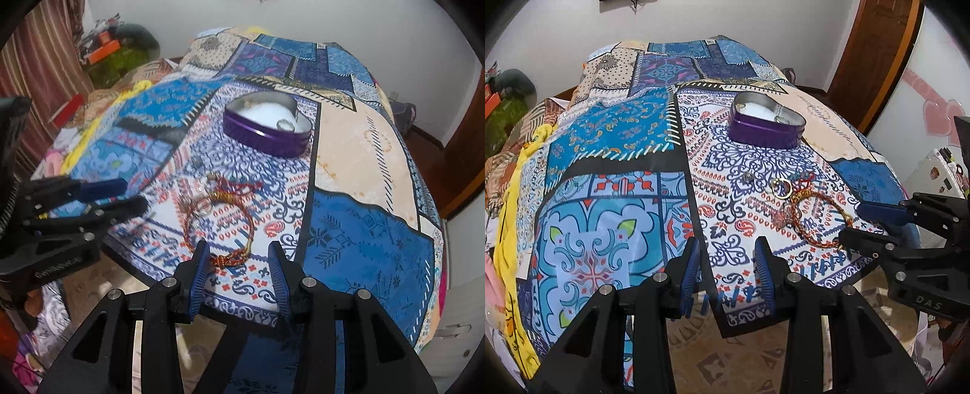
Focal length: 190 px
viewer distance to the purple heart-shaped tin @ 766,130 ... 19 centimetres
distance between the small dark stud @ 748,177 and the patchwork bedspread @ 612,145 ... 16 centimetres
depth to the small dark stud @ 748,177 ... 17 centimetres
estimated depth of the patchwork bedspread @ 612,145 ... 18 centimetres
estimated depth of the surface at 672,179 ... 17 centimetres
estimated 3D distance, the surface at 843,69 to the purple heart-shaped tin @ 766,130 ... 213 centimetres
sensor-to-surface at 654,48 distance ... 53 centimetres
